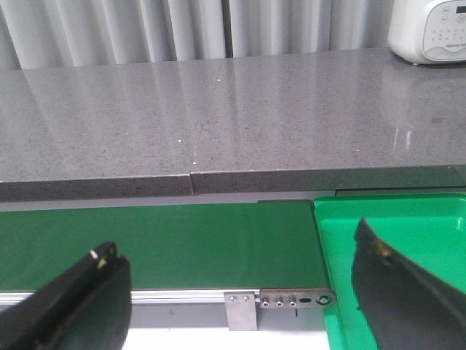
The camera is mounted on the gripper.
### With 18 centimetres more along my pointing direction, would I still be short of the green tray located at x=342, y=292?
Yes.

### Find the gripper displacement, left-right and up-down in the camera view, that aligns it with the green tray located at x=342, y=292. In centimetres, please.
right 13.9 and down 24.4

